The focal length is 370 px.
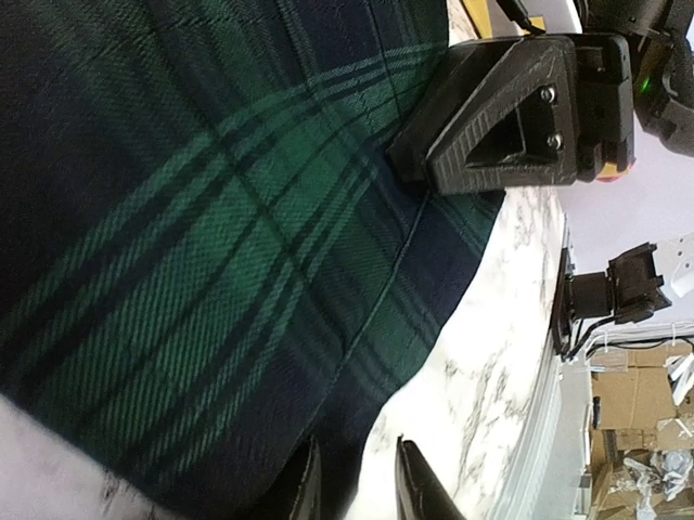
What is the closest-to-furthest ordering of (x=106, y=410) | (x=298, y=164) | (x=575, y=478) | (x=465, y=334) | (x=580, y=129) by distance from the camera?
(x=106, y=410) < (x=298, y=164) < (x=580, y=129) < (x=465, y=334) < (x=575, y=478)

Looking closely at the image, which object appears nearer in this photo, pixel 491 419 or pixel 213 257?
pixel 213 257

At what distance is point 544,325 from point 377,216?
29.4 centimetres

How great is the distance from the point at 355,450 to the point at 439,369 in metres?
0.07

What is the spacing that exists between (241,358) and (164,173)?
4.6cm

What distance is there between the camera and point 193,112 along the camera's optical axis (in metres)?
0.07

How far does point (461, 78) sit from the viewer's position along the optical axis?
14.0 centimetres

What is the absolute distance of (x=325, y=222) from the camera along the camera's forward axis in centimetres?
10.4

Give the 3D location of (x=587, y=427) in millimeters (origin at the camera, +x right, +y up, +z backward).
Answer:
(487, -334, -607)

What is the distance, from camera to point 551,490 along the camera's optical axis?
344mm

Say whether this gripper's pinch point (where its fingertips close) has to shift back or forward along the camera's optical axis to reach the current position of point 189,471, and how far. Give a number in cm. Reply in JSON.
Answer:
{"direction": "back", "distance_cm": 2.4}

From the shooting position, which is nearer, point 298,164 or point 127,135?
point 127,135

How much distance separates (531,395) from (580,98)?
24.6cm

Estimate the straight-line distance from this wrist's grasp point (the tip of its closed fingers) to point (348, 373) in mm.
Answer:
28

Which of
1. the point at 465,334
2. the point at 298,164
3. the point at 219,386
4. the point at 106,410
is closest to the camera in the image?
the point at 106,410

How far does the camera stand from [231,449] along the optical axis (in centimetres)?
7.8

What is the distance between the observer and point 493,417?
20.9cm

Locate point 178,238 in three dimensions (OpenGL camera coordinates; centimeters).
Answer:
(-3.7, 0.6, -7.1)

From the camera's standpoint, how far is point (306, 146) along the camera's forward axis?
99 mm

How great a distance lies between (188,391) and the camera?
7.1 centimetres

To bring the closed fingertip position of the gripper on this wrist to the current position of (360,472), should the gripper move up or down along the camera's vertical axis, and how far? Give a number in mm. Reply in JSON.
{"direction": "down", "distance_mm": 19}

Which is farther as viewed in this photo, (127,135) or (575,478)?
(575,478)

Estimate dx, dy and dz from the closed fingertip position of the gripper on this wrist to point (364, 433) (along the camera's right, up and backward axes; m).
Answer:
(0.003, -0.005, -0.026)

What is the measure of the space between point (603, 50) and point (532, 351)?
25.0cm

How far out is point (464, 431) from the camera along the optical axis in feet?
0.58

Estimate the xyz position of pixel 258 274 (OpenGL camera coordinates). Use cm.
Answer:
(-2.3, -0.2, -8.7)

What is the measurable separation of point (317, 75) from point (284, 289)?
0.07 metres
